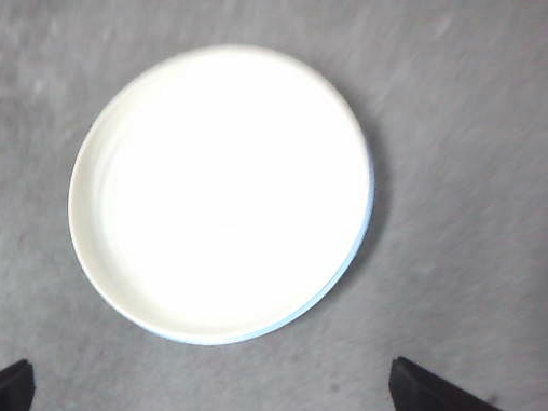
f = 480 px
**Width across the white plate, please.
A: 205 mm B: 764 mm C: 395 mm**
A: 205 mm

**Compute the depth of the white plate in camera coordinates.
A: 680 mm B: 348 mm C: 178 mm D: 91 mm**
B: 348 mm

